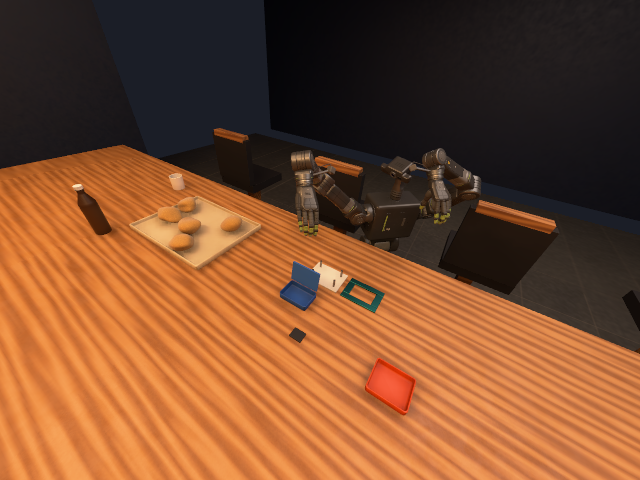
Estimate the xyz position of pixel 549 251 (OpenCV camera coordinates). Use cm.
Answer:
(303.2, 15.2, 318.9)

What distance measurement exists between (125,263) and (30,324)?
341mm

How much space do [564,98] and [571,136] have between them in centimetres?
62.3

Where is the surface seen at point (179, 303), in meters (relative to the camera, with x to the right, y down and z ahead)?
(-0.552, 0.249, 0.948)

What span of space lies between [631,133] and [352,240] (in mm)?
5312

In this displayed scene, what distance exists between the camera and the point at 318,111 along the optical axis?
6072mm

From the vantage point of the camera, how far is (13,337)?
2.627 ft

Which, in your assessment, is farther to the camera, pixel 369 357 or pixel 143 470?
pixel 369 357

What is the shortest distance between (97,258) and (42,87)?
2384 millimetres

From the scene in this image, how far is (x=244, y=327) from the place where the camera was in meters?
0.89

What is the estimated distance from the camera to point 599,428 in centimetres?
70.7

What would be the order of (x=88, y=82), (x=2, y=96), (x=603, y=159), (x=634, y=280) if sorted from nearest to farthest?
(x=2, y=96) → (x=88, y=82) → (x=634, y=280) → (x=603, y=159)

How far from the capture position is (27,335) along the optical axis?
2.655 feet

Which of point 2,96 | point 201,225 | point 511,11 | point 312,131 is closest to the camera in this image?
point 201,225

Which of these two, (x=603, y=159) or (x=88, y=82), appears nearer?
(x=88, y=82)

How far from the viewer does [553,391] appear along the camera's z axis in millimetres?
781

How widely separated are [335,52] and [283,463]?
257.10 inches

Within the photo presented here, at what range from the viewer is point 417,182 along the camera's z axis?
15.460 feet

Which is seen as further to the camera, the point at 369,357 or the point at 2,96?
the point at 2,96

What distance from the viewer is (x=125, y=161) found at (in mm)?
1992

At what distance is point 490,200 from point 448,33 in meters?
2.97

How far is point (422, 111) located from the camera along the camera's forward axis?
193.13 inches

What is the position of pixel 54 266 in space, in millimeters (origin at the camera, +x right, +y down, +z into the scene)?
(-1159, 116, 1054)
